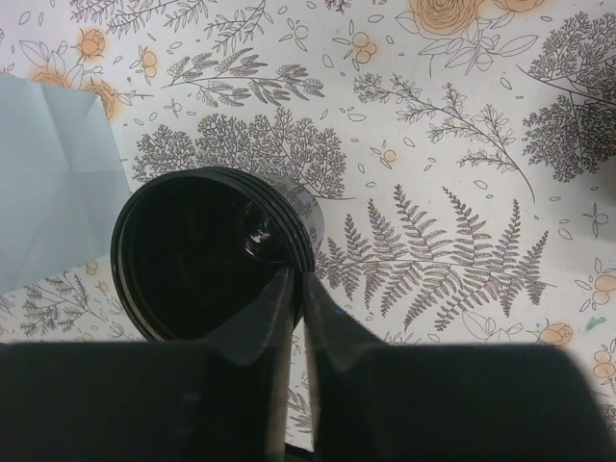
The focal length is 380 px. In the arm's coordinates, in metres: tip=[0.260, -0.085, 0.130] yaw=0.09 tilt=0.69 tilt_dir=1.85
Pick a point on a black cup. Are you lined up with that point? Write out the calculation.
Black cup: at (204, 236)
Going straight down, the gripper lands at: (301, 272)
Error right in the image ≈ -0.067 m
Error up in the image ≈ 0.001 m
Image right, in the arm's axes = (cos(yaw), sin(yaw)) = (cos(0.09), sin(0.09)) = (0.996, 0.090)
Image up, in the arm's axes = (-sin(yaw), cos(yaw)) = (-0.090, 0.996)
Move = error right × image right + error up × image up = -0.067 × (0.996, 0.090) + 0.001 × (-0.090, 0.996) = (-0.067, -0.005) m
New position = tip + move = (0.260, -0.085) + (-0.067, -0.005) = (0.193, -0.090) m
Length of the move = √((-0.067)² + (-0.005)²) = 0.067 m
Lined up (within 0.02 m)? 0.067 ≥ 0.02, so no
